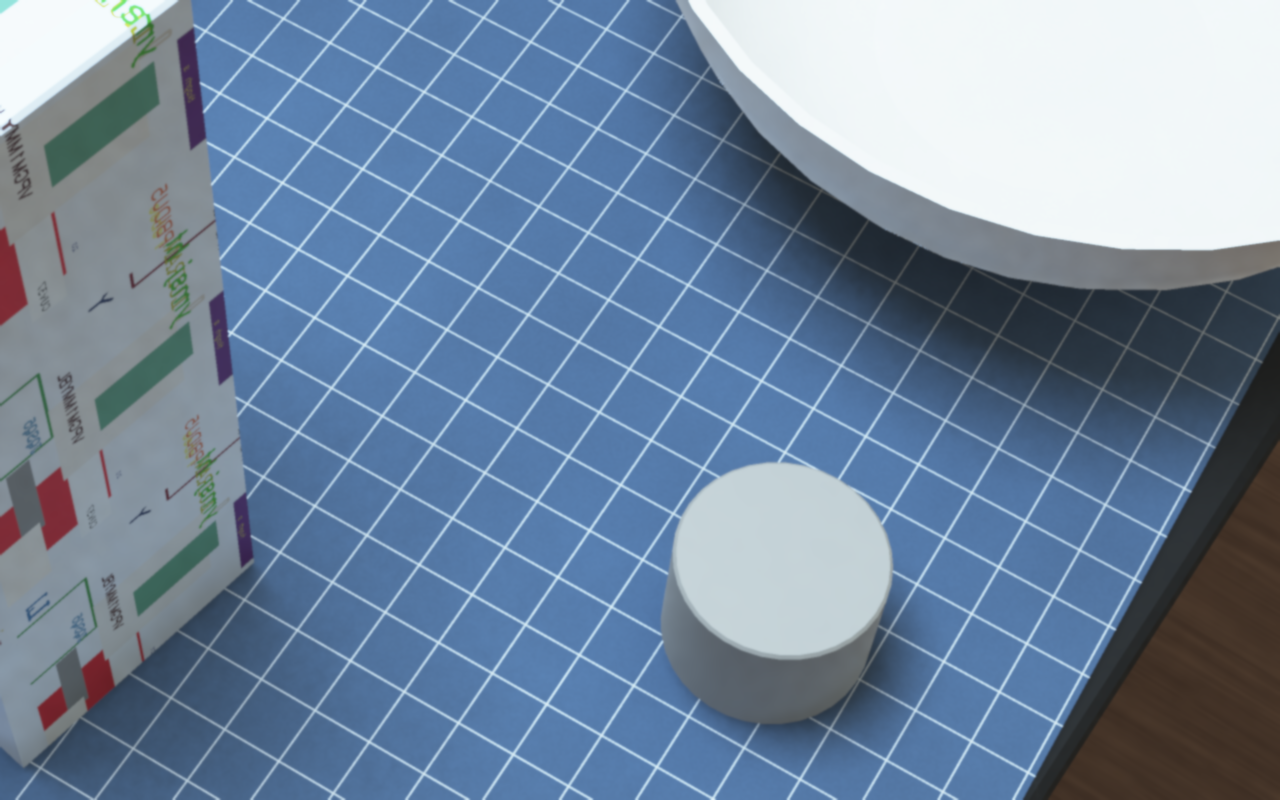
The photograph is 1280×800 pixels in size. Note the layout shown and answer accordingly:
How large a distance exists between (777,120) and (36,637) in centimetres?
17.0

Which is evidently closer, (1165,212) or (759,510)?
(759,510)

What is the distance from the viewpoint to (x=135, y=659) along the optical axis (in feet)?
1.706

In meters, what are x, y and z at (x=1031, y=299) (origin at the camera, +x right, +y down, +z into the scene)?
(0.083, -0.021, 0.581)

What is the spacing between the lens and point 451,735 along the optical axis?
0.521 metres

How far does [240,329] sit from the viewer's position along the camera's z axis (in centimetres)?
56.4

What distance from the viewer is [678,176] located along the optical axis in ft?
1.939

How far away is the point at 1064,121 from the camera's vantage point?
0.601 metres

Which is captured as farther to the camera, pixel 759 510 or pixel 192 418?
pixel 759 510

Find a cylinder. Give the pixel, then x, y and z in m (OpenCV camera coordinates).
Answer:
[775,592], at (0.025, 0.036, 0.507)

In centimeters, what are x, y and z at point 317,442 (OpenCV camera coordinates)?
(-6.5, 0.9, 55.1)

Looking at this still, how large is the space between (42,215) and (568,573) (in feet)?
0.578

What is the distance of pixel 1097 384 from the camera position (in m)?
0.571

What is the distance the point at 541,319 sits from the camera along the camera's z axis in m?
0.570

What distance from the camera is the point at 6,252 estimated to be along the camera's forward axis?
1.279 feet

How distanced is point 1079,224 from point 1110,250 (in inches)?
2.96

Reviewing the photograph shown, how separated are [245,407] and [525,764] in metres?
0.096

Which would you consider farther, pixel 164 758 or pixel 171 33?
pixel 164 758
